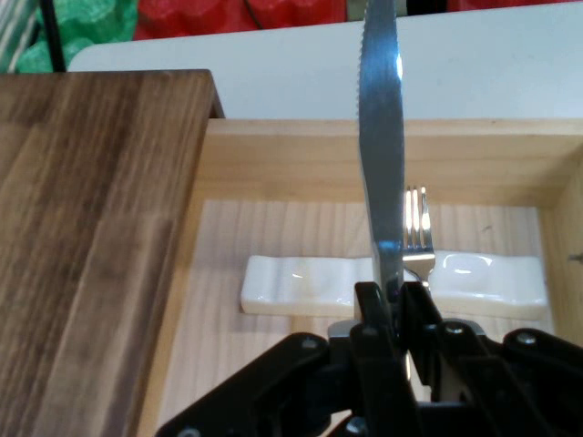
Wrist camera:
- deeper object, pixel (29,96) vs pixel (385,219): pixel (29,96)
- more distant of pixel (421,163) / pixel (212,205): pixel (212,205)
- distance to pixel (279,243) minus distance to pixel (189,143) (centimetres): 8
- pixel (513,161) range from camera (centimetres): 41
